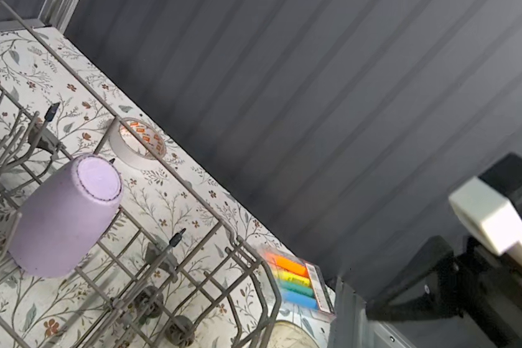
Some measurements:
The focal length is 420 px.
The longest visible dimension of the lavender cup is 12.6 centimeters.
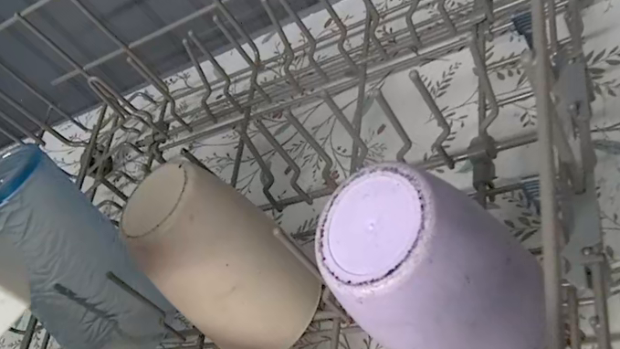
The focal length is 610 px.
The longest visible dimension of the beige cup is 12.0 centimeters.
